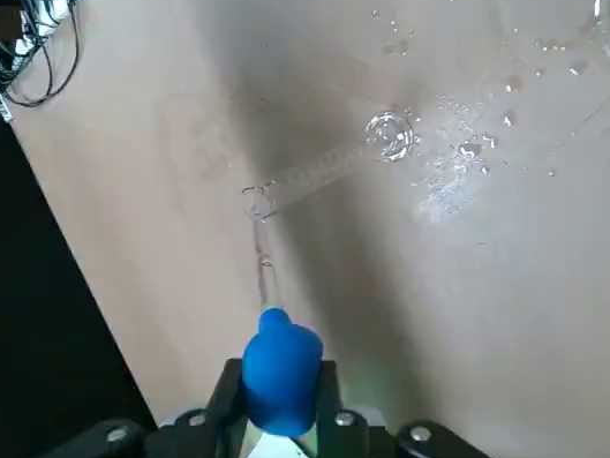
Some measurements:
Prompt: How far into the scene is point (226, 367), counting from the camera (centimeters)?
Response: 14.4

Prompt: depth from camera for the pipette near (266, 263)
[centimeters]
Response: 75.4

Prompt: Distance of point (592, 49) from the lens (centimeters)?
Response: 38.0

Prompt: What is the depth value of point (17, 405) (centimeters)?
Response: 117.4

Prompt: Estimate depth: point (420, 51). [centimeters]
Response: 47.2

